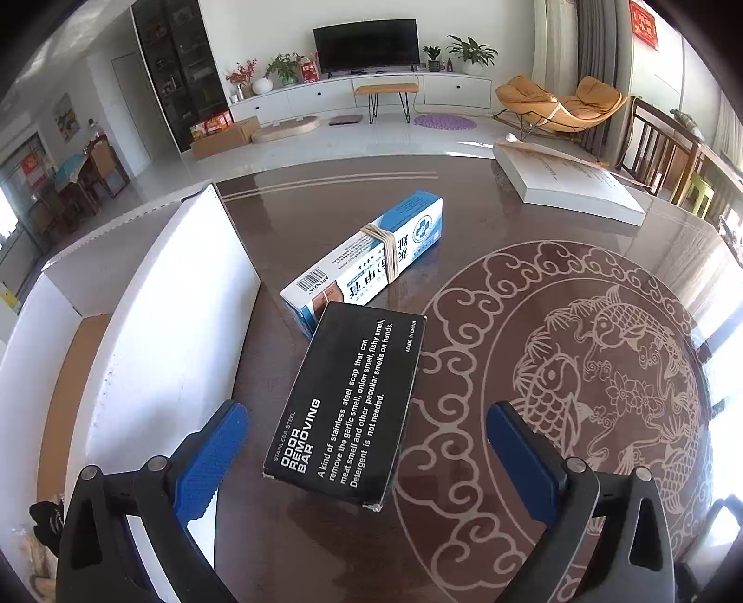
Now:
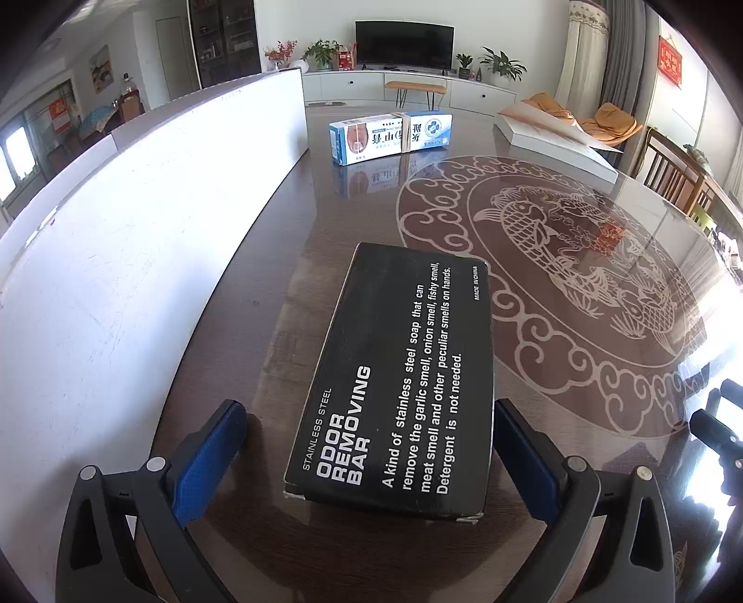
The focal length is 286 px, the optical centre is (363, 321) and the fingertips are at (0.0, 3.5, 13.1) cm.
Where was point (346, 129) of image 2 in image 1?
[311, 305]
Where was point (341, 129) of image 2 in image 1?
[304, 308]
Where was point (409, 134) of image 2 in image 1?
[394, 256]
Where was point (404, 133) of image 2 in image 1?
[388, 259]
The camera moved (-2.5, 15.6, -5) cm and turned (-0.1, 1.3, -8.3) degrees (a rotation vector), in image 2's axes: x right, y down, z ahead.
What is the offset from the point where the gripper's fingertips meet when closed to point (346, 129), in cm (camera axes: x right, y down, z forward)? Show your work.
Match in image 1: (311, 305)
Lens distortion: too large to triangulate
Depth by eye ~ 21.9 cm
Right of the camera ~ -1.6 cm
Down from the camera ~ -17.6 cm
Offset = (right, down, depth) - fingertips = (-1.6, -17.6, 21.9) - (0.0, 3.5, 13.1) = (-1.6, -21.1, 8.8) cm
Is that point where the fingertips would close? no
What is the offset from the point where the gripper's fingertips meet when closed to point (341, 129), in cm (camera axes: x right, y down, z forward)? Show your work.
Match in image 1: (304, 308)
Lens distortion: too large to triangulate
Depth by eye ~ 21.8 cm
Right of the camera ~ -2.0 cm
Down from the camera ~ -17.6 cm
Offset = (right, down, depth) - fingertips = (-2.0, -17.6, 21.8) - (0.0, 3.5, 13.1) = (-2.0, -21.1, 8.7) cm
Is that point where the fingertips would close? no
